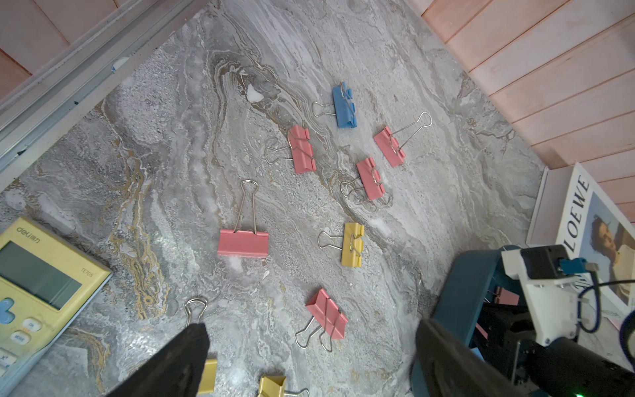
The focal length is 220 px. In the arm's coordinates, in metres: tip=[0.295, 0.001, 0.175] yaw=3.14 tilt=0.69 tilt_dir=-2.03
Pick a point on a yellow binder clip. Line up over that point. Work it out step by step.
Yellow binder clip: at (351, 250)
Going straight down, the gripper lands at: (261, 272)
Error right in the image ≈ 0.103 m
Error up in the image ≈ 0.021 m
Image right, in the arm's axes = (cos(yaw), sin(yaw)) = (cos(3.14), sin(3.14)) = (-1.000, 0.002)
Image up, in the arm's axes = (-sin(yaw), cos(yaw)) = (-0.002, -1.000)
Move = error right × image right + error up × image up = 0.103 × (-1.000, 0.002) + 0.021 × (-0.002, -1.000) = (-0.103, -0.021) m
Target = tip + move = (0.295, 0.001) + (-0.103, -0.021) = (0.192, -0.020) m
Length of the move = √((-0.103)² + (-0.021)²) = 0.105 m
Lined up already (within 0.02 m)? 0.105 ≥ 0.02, so no
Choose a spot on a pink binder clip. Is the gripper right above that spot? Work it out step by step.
Pink binder clip: at (239, 243)
Going straight down, the gripper lands at: (261, 272)
Error right in the image ≈ -0.025 m
Error up in the image ≈ 0.031 m
Image right, in the arm's axes = (cos(yaw), sin(yaw)) = (cos(3.14), sin(3.14)) = (-1.000, 0.002)
Image up, in the arm's axes = (-sin(yaw), cos(yaw)) = (-0.002, -1.000)
Move = error right × image right + error up × image up = -0.025 × (-1.000, 0.002) + 0.031 × (-0.002, -1.000) = (0.025, -0.031) m
Target = tip + move = (0.295, 0.001) + (0.025, -0.031) = (0.320, -0.030) m
Length of the move = √(0.025² + (-0.031)²) = 0.040 m
Lined up (within 0.02 m)? 0.040 ≥ 0.02, so no
